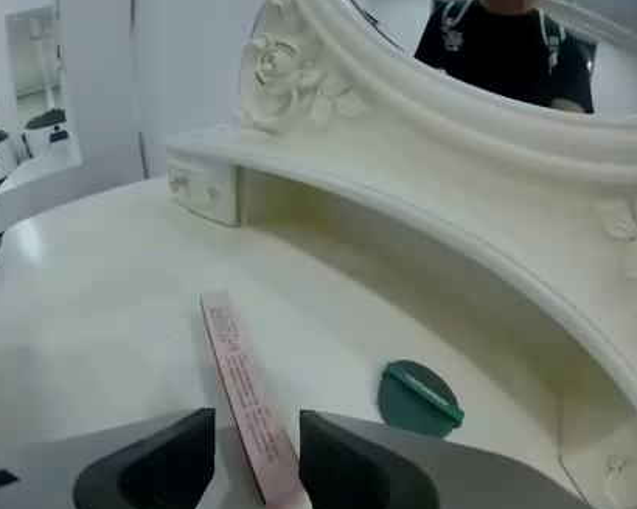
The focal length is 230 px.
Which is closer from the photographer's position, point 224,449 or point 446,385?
point 224,449

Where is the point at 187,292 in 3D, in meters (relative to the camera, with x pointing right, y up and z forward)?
(-0.106, -0.029, 0.169)

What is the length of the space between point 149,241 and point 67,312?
0.121 m

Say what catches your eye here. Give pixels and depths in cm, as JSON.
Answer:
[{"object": "long flat pink stick", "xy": [244, 394], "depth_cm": 9.5}]

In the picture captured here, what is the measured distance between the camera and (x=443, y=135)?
209 mm

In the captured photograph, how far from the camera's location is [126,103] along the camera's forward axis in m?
0.624

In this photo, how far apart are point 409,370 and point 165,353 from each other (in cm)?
16.0

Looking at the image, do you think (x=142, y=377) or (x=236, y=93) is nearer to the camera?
(x=142, y=377)

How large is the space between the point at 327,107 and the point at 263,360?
28.7cm

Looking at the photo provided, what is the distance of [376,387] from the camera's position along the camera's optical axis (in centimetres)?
13.7

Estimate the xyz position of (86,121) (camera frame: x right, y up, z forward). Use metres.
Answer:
(-0.762, 0.520, 0.536)

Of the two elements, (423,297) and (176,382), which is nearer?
(176,382)

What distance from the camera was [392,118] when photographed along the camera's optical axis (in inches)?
9.23

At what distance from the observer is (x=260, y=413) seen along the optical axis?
9.0cm

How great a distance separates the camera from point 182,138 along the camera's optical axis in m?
0.287

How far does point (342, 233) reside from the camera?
12.03 inches

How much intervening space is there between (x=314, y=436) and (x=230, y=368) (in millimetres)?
56

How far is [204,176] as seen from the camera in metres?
0.251
